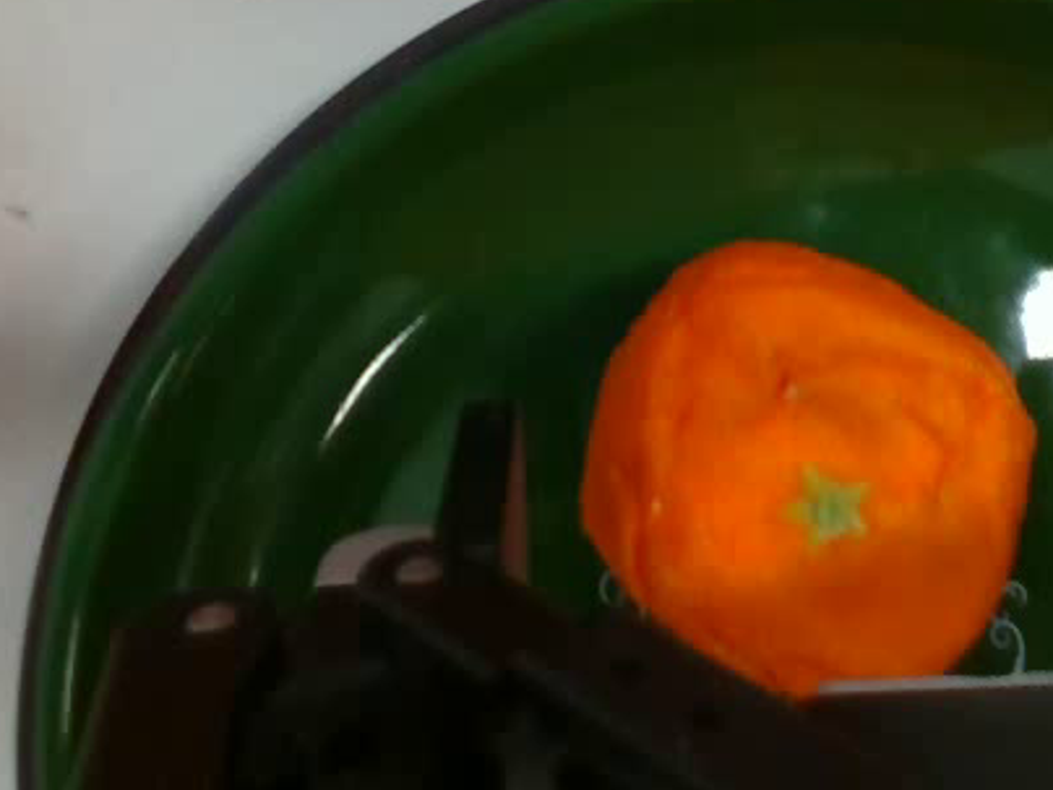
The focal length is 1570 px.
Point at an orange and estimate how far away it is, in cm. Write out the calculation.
Location: (809, 454)
Edges: (610, 359), (1004, 584)
Span in pixels = √((1004 - 610)² + (584 - 359)²) = 454 px
Actual span ≈ 5.6 cm
Distance from the camera = focal length · actual span / span in pixels = 1570 · 5.6 / 454 = 19.4 cm
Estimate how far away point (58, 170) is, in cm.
24.7
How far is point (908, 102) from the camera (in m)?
0.228
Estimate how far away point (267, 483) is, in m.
0.230
